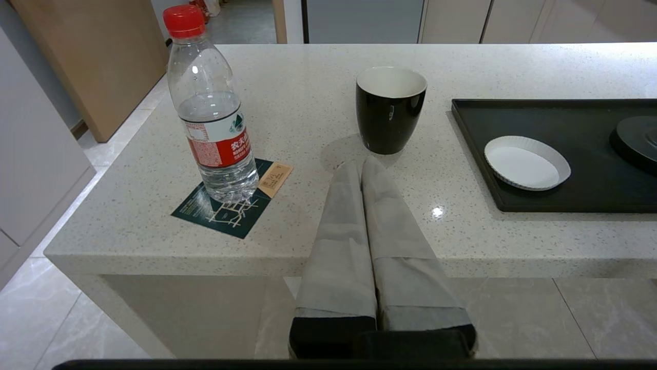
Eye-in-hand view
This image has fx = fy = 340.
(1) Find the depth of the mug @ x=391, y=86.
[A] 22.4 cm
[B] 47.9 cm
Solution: [B] 47.9 cm
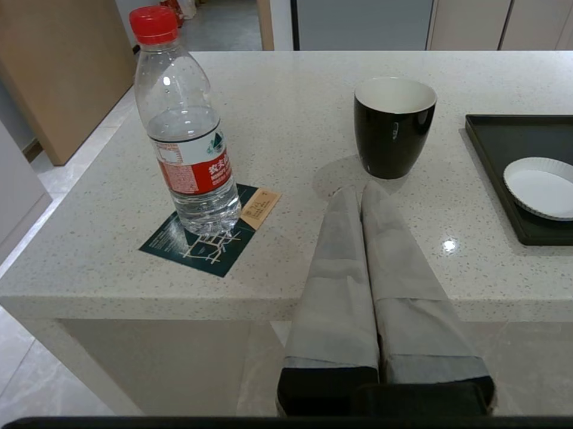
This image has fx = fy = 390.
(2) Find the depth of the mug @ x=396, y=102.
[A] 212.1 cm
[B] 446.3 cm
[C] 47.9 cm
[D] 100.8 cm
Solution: [C] 47.9 cm
